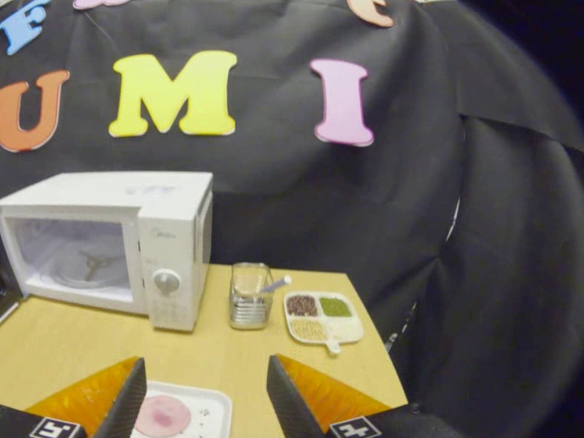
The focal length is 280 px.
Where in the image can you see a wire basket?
(250,296)

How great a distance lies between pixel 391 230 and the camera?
826mm

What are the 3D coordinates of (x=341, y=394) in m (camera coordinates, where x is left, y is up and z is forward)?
(-0.029, -0.083, 0.096)

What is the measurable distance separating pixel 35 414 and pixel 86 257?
1.959ft

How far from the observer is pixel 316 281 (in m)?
0.667

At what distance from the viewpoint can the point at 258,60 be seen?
64.1cm

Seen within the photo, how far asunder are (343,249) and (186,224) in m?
0.574

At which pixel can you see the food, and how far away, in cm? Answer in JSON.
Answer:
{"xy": [162, 415], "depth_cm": 23.6}

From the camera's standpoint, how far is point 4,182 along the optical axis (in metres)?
0.492

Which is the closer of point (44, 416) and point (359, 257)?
point (44, 416)

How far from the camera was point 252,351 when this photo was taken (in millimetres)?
409

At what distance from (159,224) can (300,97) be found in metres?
0.569

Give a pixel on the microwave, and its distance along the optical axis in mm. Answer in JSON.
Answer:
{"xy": [169, 224], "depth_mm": 333}

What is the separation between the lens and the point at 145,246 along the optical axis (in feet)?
1.108

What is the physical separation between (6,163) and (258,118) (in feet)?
2.617

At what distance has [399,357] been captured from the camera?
921mm

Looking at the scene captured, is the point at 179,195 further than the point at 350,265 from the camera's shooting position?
No

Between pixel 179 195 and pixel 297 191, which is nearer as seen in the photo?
pixel 179 195

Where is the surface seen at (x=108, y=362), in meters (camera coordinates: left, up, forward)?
(0.274, -0.257, 0.298)

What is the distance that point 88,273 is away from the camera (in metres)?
0.449
